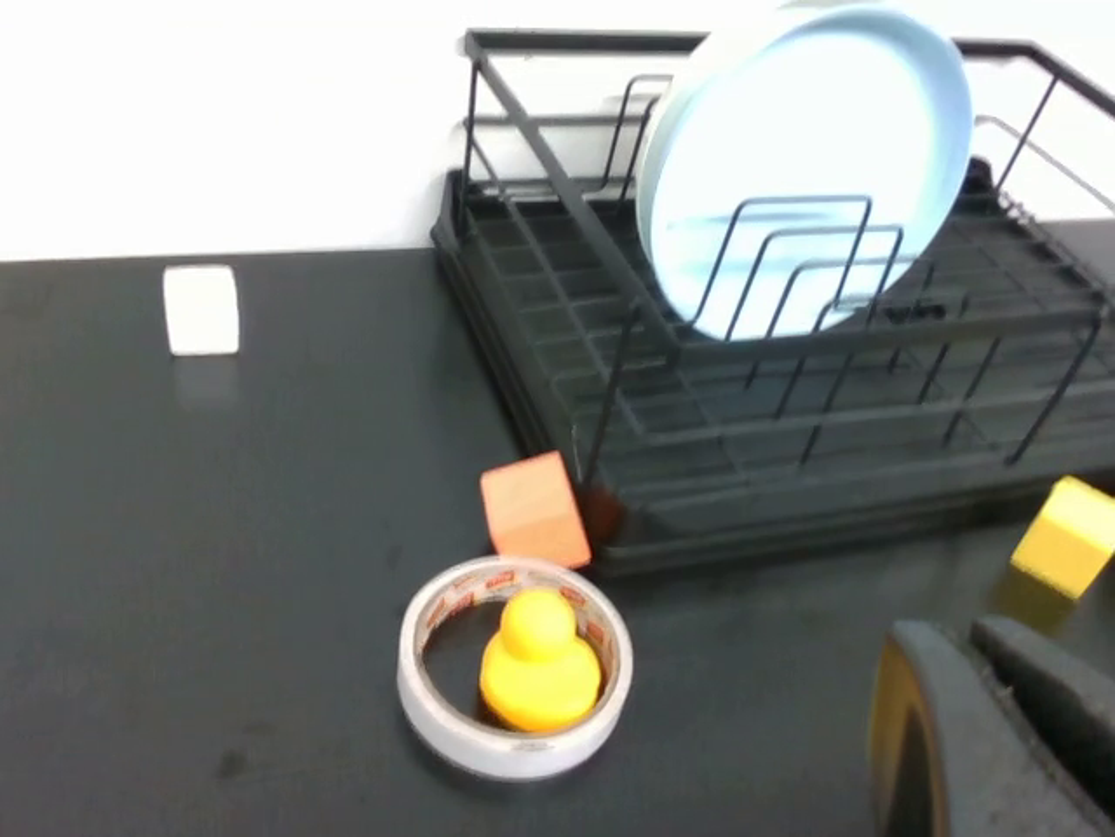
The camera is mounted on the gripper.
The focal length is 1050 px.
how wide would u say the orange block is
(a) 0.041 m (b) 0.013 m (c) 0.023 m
a
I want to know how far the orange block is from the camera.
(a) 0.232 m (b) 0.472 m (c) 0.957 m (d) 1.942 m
b
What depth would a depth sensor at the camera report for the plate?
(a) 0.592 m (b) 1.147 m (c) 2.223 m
a
